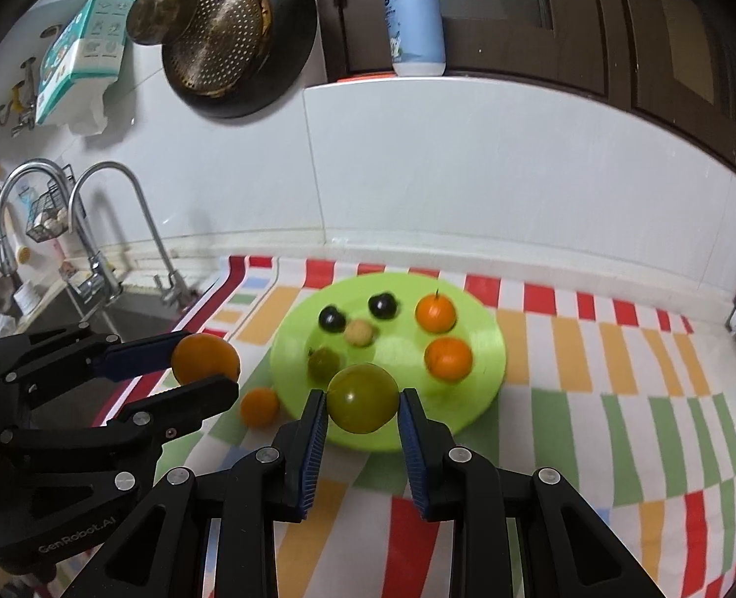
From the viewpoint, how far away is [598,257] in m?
0.301

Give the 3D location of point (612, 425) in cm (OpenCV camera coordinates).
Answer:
(22.1, 10.8, 18.8)

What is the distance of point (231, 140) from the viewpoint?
1.095ft

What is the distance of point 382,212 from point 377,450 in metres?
0.265

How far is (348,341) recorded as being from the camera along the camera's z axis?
0.952 feet

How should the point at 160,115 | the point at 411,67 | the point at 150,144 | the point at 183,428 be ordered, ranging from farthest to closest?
the point at 150,144, the point at 160,115, the point at 411,67, the point at 183,428

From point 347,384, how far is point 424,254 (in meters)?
0.272

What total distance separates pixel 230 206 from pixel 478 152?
34.0cm

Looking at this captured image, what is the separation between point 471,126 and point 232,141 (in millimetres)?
294

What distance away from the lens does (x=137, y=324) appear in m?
0.398

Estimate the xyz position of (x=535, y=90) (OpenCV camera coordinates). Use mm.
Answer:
(170, -215, 219)

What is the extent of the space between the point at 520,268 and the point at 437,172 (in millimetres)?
149

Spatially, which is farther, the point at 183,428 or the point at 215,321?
the point at 215,321

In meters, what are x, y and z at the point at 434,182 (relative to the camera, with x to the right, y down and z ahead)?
(0.074, -0.130, 0.317)

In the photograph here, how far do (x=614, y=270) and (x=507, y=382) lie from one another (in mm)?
229

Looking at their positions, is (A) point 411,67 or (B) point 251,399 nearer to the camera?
(B) point 251,399

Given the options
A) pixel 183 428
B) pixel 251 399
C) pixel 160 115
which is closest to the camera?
pixel 183 428

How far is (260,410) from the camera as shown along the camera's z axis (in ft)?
0.720

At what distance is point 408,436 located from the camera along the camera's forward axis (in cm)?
9.4

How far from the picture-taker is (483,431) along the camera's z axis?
0.211 metres

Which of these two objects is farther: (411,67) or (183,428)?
(411,67)

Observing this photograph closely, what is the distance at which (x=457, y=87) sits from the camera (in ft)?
0.799

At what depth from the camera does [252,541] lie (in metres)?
0.044
